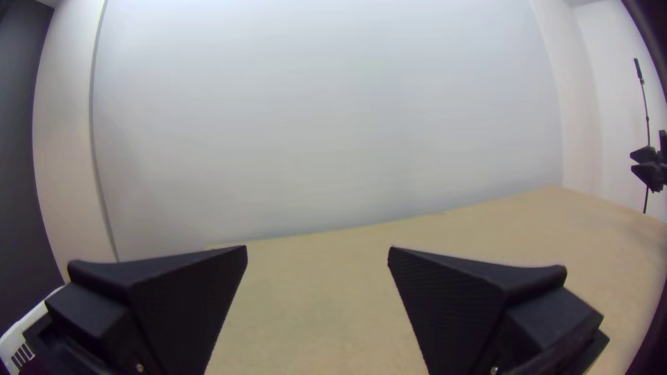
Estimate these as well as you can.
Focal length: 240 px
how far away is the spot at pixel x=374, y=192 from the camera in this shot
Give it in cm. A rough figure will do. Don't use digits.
Sixty centimetres
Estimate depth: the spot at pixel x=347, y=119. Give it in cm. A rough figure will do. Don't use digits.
Fifty-five centimetres
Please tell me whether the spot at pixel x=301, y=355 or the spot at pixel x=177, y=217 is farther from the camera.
The spot at pixel x=177, y=217
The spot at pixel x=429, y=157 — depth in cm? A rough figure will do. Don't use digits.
Sixty centimetres
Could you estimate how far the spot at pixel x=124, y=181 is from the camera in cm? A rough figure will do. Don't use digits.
Fifty-two centimetres
